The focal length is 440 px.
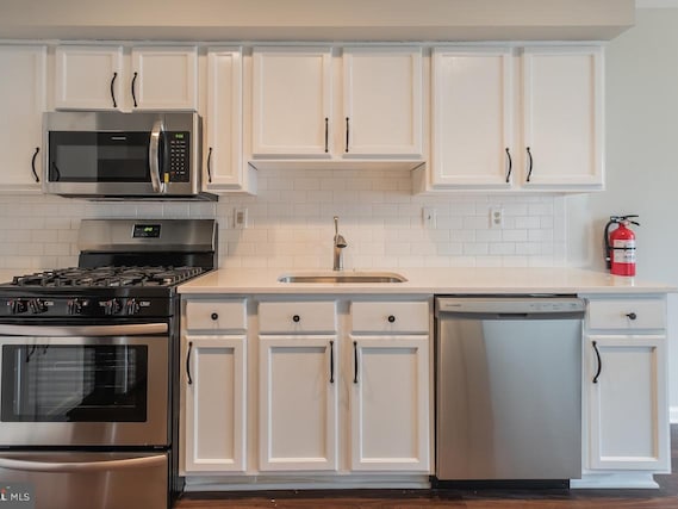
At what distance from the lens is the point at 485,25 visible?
211 centimetres

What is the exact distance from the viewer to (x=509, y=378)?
6.16 feet

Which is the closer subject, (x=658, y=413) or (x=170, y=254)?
(x=658, y=413)

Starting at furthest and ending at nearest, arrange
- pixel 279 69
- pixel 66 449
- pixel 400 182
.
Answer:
pixel 400 182 → pixel 279 69 → pixel 66 449

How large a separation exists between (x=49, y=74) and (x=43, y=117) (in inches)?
9.7

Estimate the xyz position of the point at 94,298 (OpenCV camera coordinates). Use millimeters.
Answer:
(-991, 179, 1790)

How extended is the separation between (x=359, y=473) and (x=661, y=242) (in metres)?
2.20

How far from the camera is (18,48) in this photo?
7.26 ft

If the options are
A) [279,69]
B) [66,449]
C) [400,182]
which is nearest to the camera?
[66,449]

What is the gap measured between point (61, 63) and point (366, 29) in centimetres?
152

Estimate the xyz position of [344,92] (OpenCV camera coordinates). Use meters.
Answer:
(0.03, -0.81, 2.21)

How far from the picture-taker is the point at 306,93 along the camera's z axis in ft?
7.25

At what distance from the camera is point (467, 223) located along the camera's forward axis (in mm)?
2621

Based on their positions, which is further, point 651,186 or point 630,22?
point 651,186

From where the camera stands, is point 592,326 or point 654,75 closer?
point 592,326

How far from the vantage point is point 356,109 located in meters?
2.22

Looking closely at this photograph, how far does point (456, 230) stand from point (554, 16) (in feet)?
3.79

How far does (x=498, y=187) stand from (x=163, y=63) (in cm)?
179

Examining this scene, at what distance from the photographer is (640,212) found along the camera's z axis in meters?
2.64

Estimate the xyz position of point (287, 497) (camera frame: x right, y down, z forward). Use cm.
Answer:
(-22, 106, 194)

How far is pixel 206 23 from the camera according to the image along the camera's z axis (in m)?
2.10

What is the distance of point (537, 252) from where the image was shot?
2.63 meters

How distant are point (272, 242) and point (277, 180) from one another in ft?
1.19
